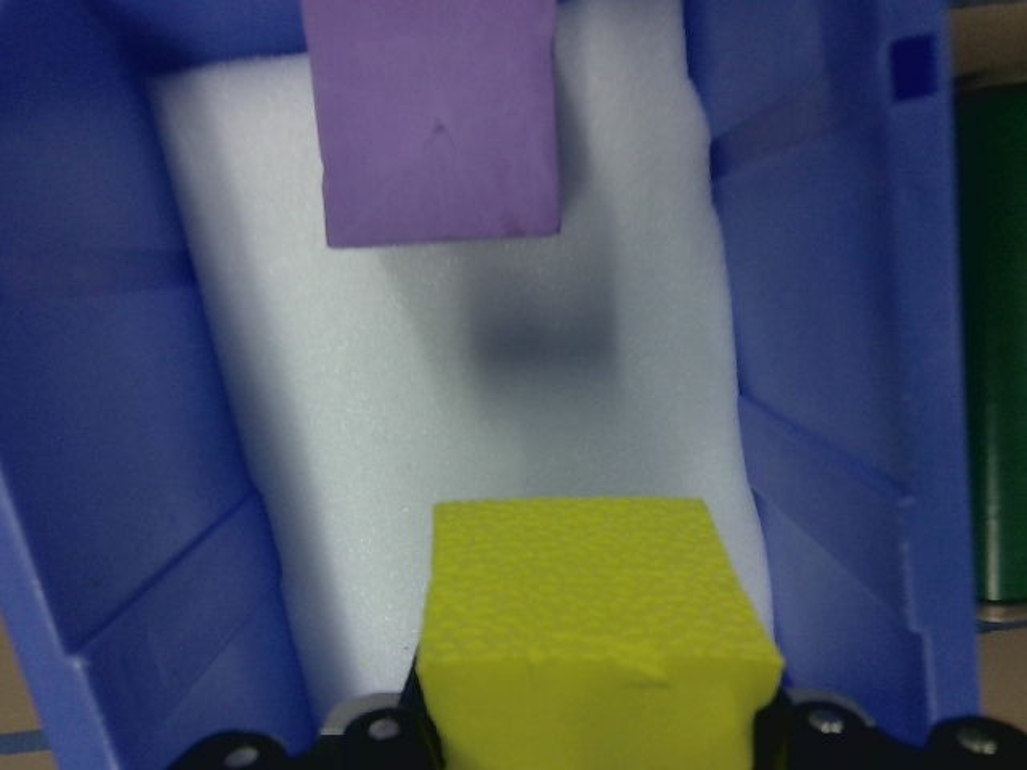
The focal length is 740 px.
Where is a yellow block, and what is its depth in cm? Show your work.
Location: (597, 640)
Opposite edges: (424, 634), (766, 634)
Size in the image = 766 − 424 = 342 px
Physical size ≈ 5.5 cm
Distance from the camera = focal length × physical size / size in the image = 740 × 5.5 / 342 = 11.9 cm
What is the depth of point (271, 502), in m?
0.265
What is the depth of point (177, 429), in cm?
22.3
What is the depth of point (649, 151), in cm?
23.8
